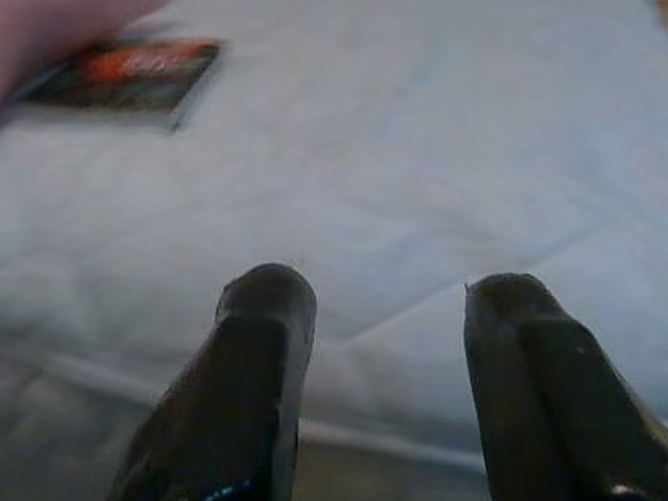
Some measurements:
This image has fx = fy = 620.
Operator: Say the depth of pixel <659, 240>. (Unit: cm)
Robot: Approximately 37.5 cm.
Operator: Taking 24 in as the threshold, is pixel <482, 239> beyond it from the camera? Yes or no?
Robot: no
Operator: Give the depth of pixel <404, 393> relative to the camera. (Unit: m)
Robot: Roughly 0.335 m from the viewpoint.
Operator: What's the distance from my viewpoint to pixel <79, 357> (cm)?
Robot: About 37.0 cm from the camera.
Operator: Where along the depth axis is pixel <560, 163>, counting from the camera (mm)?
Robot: Somewhere near 451 mm.
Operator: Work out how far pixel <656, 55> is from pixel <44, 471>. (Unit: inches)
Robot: It's about 26.7 in.
